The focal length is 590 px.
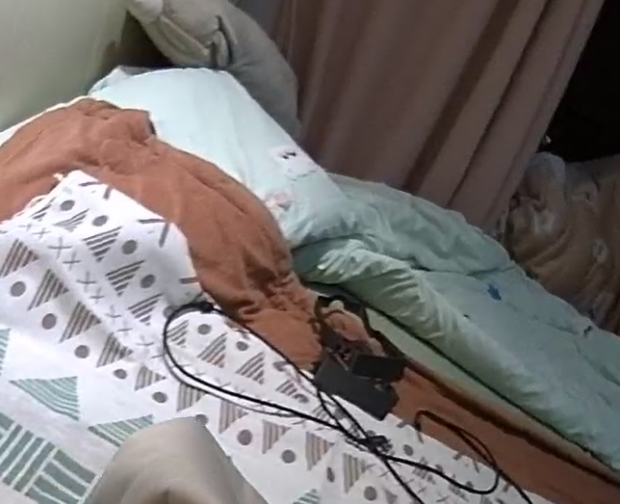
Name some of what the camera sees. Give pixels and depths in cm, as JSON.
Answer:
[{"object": "adapter", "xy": [355, 378], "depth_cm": 66.3}, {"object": "pale green duvet", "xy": [548, 301], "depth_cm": 125.0}, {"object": "grey plush toy", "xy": [201, 21], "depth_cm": 93.5}]

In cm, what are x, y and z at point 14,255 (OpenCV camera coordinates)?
(-27.8, -0.8, 52.0)

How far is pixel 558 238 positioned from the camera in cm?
140.3

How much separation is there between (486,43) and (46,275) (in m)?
1.157

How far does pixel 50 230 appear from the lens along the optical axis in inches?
21.61

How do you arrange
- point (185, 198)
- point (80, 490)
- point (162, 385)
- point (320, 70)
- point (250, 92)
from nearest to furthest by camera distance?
point (80, 490), point (162, 385), point (185, 198), point (250, 92), point (320, 70)

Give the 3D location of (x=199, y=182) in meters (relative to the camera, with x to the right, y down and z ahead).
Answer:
(-0.134, -0.090, 0.737)

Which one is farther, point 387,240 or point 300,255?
point 387,240

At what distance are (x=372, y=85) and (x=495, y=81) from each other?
11.52 inches

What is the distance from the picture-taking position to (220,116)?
0.873 metres

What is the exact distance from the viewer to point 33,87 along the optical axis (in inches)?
30.97

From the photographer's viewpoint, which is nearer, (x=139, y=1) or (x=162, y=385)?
(x=162, y=385)

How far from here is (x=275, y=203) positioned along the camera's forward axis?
2.649 feet

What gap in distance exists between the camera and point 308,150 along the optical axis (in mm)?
1484

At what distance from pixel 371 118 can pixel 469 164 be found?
0.836ft

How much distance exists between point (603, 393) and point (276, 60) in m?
0.908

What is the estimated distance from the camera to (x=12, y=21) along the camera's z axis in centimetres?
69.7

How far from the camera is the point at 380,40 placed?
1.366m
